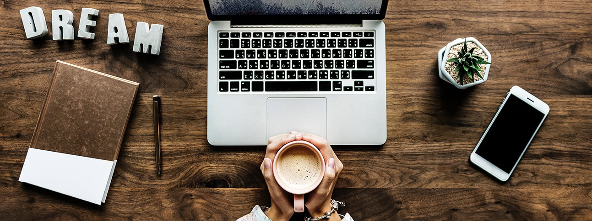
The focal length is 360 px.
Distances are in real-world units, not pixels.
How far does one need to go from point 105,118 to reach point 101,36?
0.21 meters

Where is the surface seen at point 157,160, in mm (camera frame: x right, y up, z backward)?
(-336, -122, -871)

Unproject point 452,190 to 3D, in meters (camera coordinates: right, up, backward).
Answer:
(0.38, -0.20, -0.88)

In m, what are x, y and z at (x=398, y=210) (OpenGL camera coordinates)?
(0.25, -0.25, -0.88)

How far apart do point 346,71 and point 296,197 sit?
0.31 metres

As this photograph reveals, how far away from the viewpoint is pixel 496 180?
88 cm

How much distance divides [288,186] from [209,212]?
0.76 feet

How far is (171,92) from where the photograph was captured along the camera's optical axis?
88 centimetres

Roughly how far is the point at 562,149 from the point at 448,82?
0.33 m

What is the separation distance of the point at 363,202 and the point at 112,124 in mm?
640

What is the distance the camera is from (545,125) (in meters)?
0.88

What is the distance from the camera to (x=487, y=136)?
34.1 inches

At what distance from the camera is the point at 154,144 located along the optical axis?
0.88 metres

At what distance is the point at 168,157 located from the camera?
2.89 ft

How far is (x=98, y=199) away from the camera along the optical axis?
868 millimetres

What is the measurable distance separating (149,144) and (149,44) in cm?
25

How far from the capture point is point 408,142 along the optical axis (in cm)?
88

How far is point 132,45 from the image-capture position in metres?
0.89
